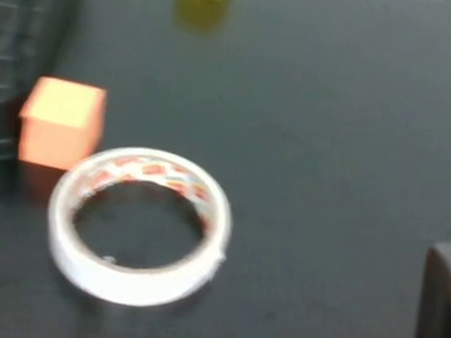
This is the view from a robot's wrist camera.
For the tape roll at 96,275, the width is 96 mm.
